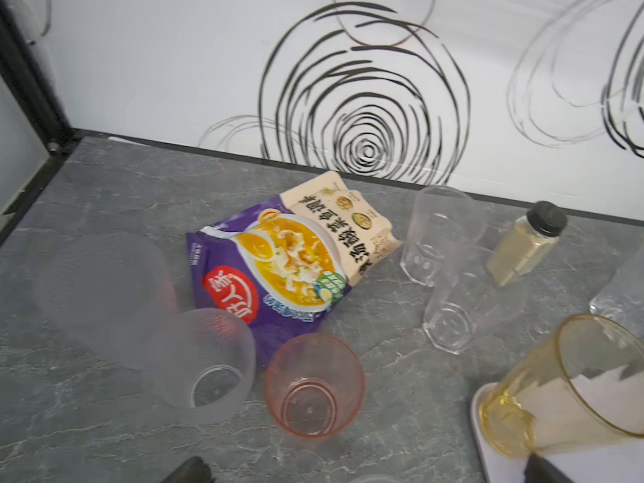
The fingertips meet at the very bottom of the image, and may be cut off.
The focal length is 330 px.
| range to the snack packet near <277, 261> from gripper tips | 300 millimeters |
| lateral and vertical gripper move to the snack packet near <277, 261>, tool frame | left 96 millimeters, down 56 millimeters |
